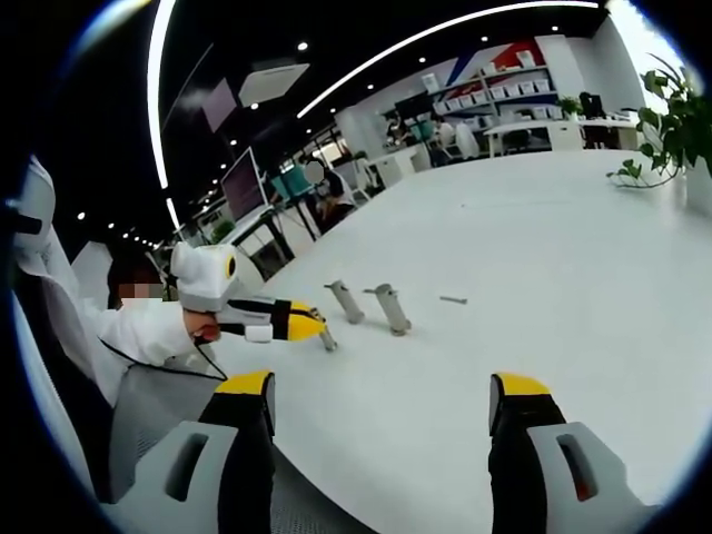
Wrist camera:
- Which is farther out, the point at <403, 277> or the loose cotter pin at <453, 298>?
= point at <403, 277>
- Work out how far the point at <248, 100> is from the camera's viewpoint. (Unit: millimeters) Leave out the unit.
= 2394
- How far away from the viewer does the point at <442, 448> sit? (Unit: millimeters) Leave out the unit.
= 143
